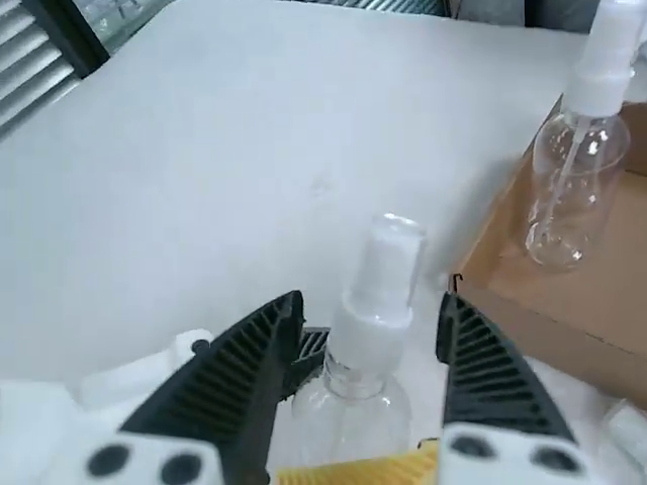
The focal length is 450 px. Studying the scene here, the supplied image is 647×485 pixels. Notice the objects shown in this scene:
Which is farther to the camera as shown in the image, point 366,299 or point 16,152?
point 16,152

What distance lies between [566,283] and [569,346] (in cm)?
7.1

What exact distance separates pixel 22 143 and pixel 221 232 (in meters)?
0.337

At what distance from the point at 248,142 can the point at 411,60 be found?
0.621 feet

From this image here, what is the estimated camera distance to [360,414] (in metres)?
0.149

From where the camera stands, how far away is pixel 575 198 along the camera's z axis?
0.810 ft

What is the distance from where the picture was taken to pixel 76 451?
72mm

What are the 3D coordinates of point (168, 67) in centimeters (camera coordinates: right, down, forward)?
(-20.6, -22.0, 57.3)

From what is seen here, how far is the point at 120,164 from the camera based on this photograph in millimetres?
468

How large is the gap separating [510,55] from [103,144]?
0.430 meters

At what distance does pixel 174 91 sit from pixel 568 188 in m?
0.450

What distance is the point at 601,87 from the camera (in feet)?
0.647

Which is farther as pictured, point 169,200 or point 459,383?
point 169,200

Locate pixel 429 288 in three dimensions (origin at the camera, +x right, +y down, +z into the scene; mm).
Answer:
(64, 30, 304)

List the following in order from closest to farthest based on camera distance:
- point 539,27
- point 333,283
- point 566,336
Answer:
point 566,336 < point 333,283 < point 539,27

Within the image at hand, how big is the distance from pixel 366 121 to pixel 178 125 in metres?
0.205

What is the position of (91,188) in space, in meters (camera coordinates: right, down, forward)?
(-0.240, -0.054, 0.454)

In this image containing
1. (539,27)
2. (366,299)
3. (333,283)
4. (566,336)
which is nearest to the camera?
(366,299)

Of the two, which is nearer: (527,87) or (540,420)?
(540,420)

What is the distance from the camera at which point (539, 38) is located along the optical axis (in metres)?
0.443

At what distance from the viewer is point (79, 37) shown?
2.085ft

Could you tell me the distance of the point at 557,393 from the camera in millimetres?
248

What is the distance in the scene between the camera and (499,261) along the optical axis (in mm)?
303
